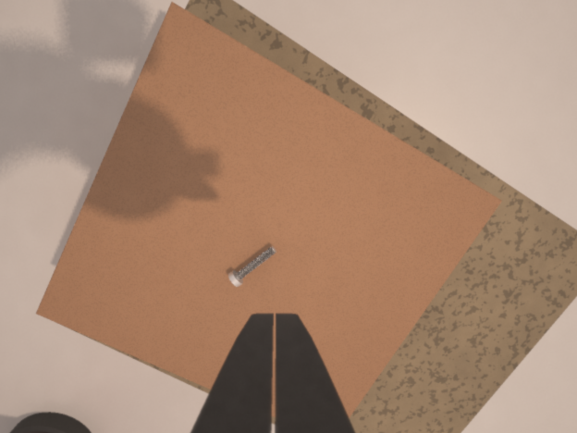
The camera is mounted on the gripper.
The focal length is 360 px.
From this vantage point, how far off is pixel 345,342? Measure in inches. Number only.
10.9
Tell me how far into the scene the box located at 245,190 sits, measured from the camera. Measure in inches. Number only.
9.7
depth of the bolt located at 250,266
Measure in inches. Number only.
9.9
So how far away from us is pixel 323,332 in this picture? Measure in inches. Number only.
10.8
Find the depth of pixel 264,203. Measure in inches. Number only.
9.8
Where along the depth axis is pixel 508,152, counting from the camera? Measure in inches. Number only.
12.7
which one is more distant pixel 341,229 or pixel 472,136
pixel 472,136
